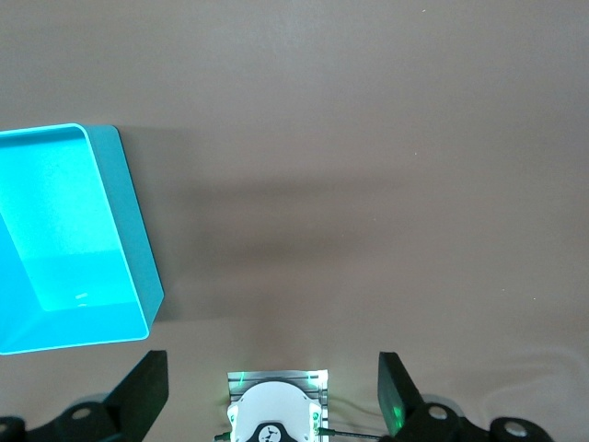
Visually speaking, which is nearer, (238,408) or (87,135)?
(87,135)

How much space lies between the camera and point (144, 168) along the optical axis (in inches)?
21.70

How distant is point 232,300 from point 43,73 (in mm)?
448

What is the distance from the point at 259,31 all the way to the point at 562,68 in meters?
0.44

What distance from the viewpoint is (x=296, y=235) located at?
59.7 cm

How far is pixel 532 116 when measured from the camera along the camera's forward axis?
21.08 inches

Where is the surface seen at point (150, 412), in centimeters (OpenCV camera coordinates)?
(-5.5, 7.0, 13.2)

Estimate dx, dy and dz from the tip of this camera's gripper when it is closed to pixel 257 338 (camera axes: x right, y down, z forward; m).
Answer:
(-0.065, 0.151, 0.505)

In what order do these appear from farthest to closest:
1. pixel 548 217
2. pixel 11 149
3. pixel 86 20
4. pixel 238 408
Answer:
1. pixel 238 408
2. pixel 548 217
3. pixel 11 149
4. pixel 86 20

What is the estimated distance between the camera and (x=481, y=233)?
0.60m

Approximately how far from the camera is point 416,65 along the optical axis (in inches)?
19.97

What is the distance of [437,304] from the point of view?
0.65m

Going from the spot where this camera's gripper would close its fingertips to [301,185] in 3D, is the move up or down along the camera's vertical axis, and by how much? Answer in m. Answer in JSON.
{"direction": "up", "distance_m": 0.125}

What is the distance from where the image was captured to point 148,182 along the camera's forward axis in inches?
22.01

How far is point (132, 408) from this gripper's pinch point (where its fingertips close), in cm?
6.4

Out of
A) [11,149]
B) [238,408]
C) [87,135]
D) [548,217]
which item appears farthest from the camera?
[238,408]

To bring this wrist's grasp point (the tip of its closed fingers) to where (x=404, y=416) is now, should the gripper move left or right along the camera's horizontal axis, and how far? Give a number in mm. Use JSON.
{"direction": "right", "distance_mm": 45}

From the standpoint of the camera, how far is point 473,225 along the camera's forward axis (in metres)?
0.60

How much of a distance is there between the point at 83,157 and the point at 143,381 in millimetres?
522

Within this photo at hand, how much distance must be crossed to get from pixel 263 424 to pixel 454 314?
15.64 inches

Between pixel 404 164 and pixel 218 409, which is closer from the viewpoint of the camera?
pixel 404 164

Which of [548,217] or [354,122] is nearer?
[354,122]

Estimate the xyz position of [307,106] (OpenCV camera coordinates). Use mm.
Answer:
(15, -174, 524)

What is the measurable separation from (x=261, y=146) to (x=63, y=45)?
303 millimetres

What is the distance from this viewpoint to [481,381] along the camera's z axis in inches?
28.31

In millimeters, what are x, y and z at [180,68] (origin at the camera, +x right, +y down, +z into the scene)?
(-165, -221, 502)

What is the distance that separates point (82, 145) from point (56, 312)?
31.0cm
